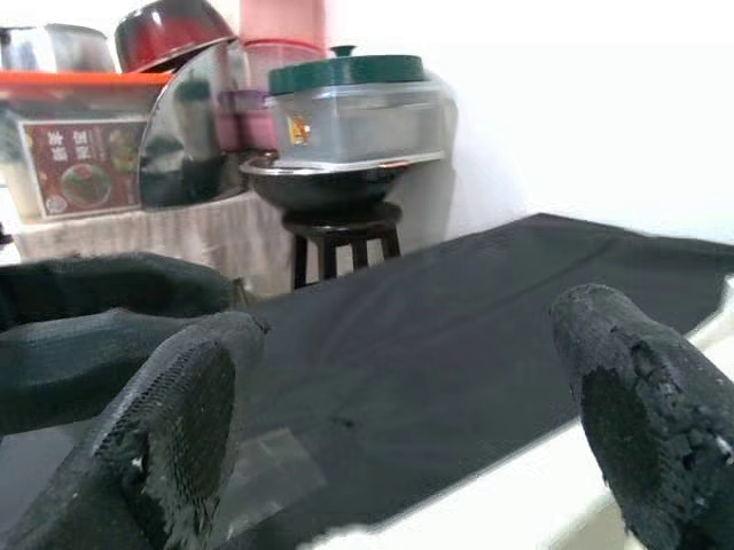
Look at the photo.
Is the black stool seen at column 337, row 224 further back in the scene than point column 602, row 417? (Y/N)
Y
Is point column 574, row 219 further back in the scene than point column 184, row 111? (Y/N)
N
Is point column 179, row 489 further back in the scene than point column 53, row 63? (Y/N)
N
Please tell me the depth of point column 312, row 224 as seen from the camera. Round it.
Maybe 92 centimetres.
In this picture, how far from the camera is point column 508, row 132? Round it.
It's about 87 centimetres away.
